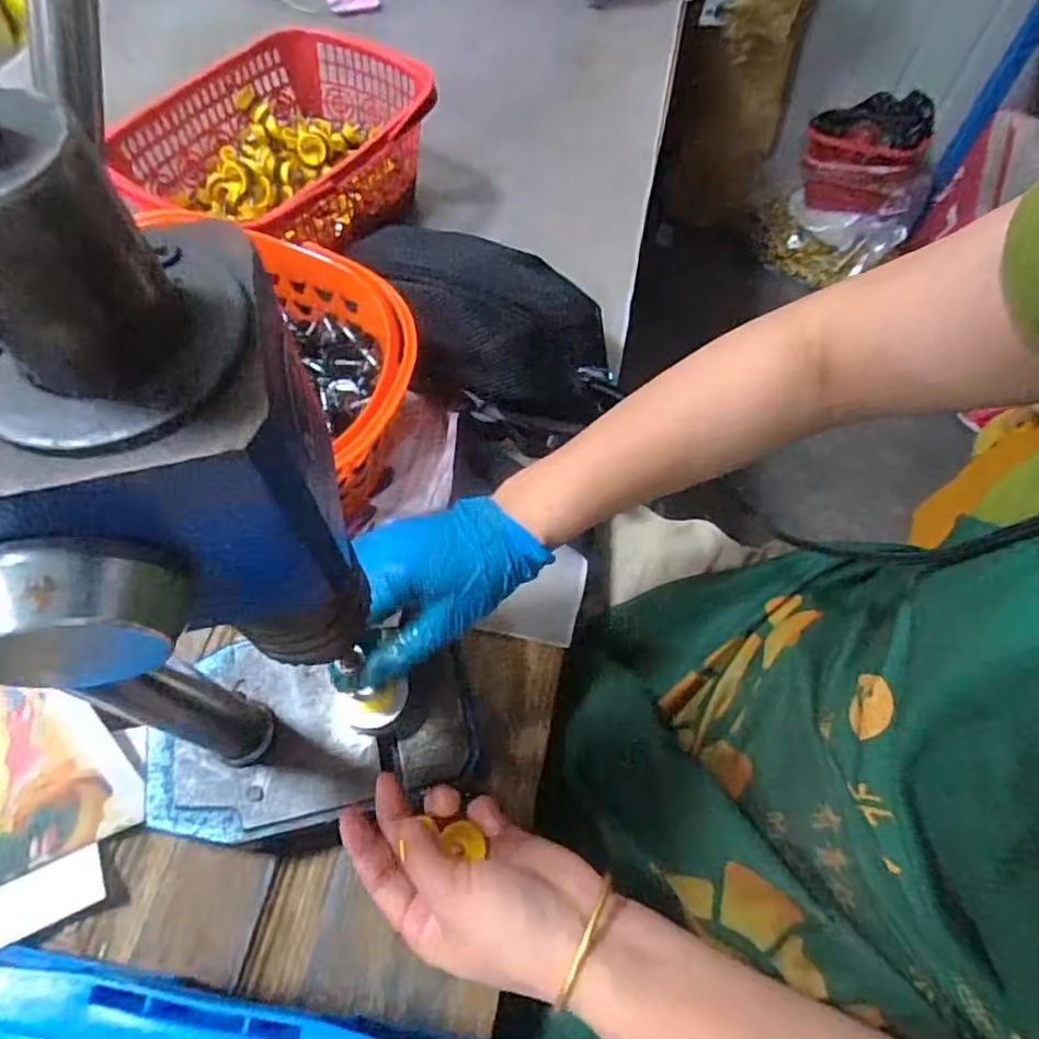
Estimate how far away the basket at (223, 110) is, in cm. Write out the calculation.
Opposite edges: (104, 139), (419, 139)
Physical span ≈ 30.1 cm
Apparent span = 419 − 104 = 315 px
Focal length ≈ 660 px
Distance = focal length × physical span / apparent span = 660 × 30.1 / 315 = 63.1 cm
